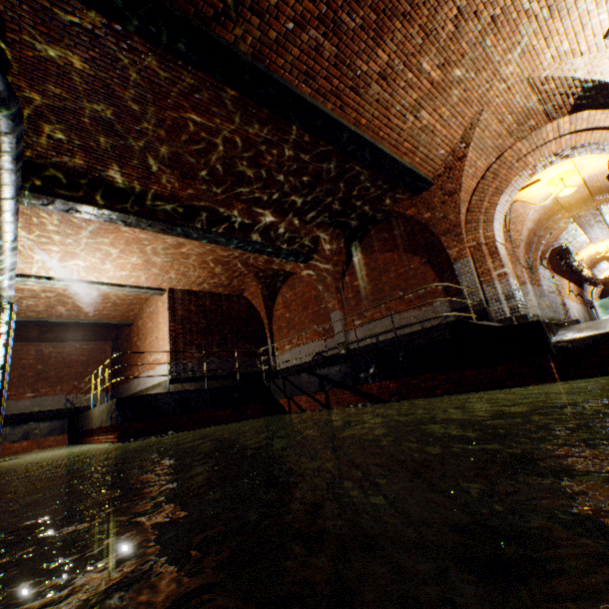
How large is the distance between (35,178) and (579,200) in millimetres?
16643

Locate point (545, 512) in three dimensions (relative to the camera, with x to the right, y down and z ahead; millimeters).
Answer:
(4254, 3676, 5776)

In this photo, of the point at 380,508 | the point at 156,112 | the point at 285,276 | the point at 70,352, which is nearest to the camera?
the point at 156,112

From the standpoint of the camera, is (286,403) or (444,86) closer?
(444,86)

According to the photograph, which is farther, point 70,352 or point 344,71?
point 70,352

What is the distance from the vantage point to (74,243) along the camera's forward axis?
967cm

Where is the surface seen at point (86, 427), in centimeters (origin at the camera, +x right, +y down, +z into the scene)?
(-828, 467, 1202)

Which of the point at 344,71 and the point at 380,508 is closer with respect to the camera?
the point at 344,71

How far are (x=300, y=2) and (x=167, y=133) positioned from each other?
3446 millimetres

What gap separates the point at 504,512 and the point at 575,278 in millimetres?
19301

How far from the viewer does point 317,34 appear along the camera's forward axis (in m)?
5.02

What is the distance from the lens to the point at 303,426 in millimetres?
10537

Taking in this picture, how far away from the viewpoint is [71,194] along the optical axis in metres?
7.24

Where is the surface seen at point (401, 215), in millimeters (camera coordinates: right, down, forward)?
(3167, -2917, 10450)

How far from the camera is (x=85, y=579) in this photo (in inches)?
339

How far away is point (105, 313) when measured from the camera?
609 inches

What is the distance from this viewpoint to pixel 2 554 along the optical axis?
40.7 feet

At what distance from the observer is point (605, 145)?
7347mm

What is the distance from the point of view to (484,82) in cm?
658

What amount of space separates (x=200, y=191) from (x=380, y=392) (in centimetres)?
707

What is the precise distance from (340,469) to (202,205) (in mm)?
8408

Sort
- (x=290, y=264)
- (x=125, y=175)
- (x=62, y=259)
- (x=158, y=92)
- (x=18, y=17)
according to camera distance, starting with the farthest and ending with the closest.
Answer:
(x=290, y=264)
(x=62, y=259)
(x=125, y=175)
(x=158, y=92)
(x=18, y=17)

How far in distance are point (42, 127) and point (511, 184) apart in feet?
35.6
